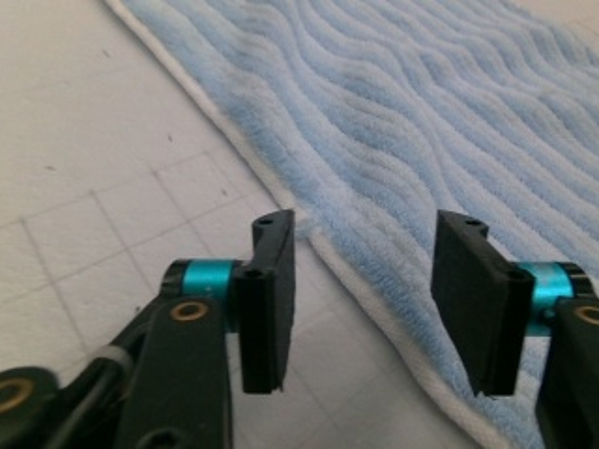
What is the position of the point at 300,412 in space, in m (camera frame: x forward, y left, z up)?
(0.102, 0.000, -0.047)

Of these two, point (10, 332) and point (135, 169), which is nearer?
point (10, 332)

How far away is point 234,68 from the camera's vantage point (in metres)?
0.18

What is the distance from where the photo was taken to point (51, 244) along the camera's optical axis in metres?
0.12

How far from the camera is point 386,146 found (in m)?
0.17

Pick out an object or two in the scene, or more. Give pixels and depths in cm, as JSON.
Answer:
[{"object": "towel", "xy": [493, 122], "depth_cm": 19.1}, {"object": "white hem", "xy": [356, 290], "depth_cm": 12.5}]

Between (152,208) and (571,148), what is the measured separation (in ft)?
0.64

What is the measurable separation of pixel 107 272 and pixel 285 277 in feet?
0.20

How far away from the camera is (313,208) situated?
0.14 m

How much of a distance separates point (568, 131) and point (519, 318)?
177 mm

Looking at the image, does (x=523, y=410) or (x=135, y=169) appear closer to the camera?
(x=523, y=410)

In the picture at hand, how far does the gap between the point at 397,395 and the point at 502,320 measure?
5.1cm

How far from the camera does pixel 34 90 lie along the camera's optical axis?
0.15m

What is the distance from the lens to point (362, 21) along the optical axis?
22.6 centimetres

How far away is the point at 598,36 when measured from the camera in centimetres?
29.8

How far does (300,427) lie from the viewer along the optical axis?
100 mm

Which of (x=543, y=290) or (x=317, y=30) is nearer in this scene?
(x=543, y=290)

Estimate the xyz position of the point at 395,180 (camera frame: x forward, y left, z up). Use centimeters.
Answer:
(15.6, -3.8, 1.7)
